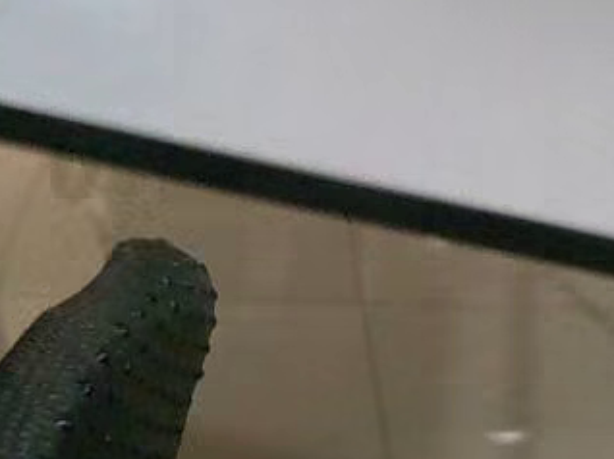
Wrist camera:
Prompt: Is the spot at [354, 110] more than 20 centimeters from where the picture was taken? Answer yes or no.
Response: yes

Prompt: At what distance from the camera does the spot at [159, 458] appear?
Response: approximately 8.8 centimeters

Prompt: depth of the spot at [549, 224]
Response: approximately 23.0 centimeters

